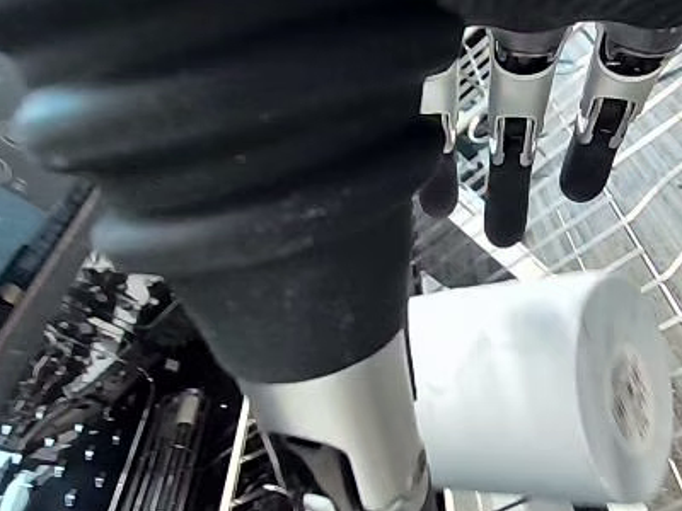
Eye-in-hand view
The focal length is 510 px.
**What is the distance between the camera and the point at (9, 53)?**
Approx. 48 millimetres

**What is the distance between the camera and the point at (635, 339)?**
Approx. 139 millimetres

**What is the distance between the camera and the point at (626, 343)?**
Approx. 135 millimetres

